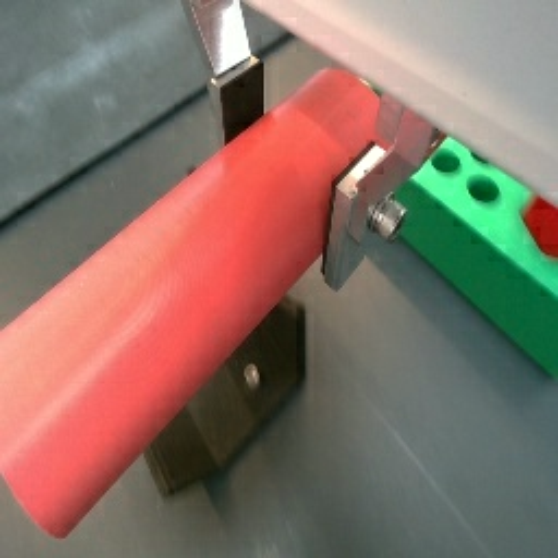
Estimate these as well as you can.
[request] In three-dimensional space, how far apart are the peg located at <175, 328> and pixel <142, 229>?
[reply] ~3.0 centimetres
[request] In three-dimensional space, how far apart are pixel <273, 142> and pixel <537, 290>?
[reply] ~19.1 centimetres
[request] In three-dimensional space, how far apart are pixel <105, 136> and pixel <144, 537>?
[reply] ~30.8 centimetres
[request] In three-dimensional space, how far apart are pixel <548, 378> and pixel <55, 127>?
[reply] ~47.1 centimetres
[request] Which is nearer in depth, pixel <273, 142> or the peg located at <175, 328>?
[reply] the peg located at <175, 328>
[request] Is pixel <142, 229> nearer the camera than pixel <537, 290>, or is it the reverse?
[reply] pixel <142, 229>
